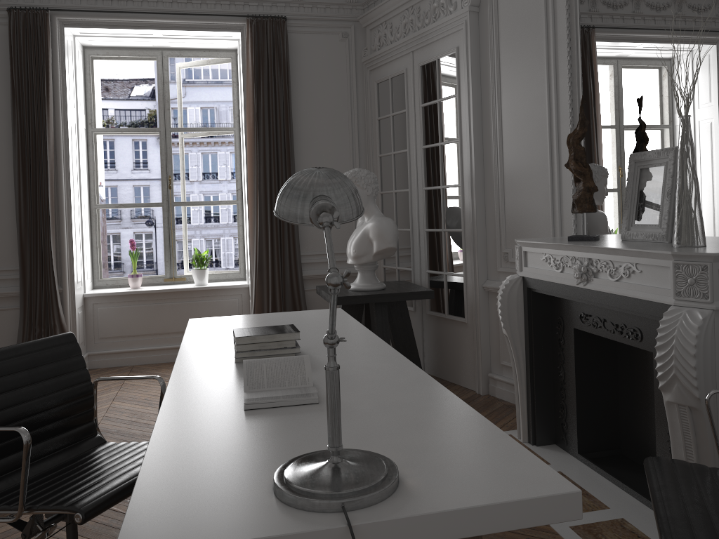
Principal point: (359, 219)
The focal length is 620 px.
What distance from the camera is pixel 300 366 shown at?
208 cm

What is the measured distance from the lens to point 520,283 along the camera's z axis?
347 cm

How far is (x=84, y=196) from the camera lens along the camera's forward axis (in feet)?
18.9

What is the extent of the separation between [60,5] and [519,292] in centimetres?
445

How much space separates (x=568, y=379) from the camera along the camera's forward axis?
129 inches

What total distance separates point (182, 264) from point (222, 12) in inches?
174

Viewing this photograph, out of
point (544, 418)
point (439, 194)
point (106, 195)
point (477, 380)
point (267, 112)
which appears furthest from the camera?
point (106, 195)

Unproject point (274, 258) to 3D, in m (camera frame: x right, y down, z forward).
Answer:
(-0.76, 0.35, 5.56)

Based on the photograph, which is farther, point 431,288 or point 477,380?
point 431,288

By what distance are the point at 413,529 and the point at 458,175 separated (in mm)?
3600

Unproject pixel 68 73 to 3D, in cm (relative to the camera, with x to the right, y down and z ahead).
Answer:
(-253, -127, 539)

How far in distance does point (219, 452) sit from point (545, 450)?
7.81ft

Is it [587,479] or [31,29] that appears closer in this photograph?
[587,479]

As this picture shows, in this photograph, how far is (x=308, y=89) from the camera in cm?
574

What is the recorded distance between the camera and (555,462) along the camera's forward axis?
3.21m

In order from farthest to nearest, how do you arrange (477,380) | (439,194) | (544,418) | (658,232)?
(439,194), (477,380), (544,418), (658,232)

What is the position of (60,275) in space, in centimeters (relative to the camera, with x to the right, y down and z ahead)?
(-253, 48, 526)

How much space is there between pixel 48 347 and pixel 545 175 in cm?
294

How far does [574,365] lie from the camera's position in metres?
3.22

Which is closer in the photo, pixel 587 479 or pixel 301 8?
pixel 587 479

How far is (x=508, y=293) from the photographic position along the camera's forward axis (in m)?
3.48

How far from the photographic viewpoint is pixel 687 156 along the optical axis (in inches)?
97.4

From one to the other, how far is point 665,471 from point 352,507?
3.49ft
